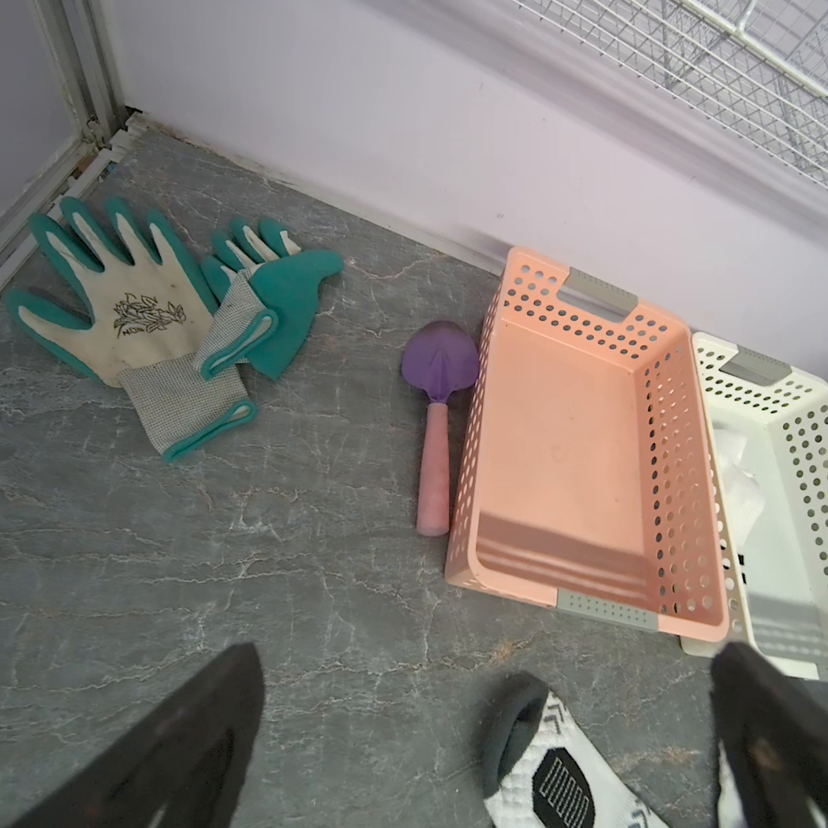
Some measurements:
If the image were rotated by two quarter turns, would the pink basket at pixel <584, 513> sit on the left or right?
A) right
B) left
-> B)
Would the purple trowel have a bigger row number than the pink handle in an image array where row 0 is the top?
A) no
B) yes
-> A)
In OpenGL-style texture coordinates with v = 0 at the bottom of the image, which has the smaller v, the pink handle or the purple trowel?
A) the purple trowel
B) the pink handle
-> B)
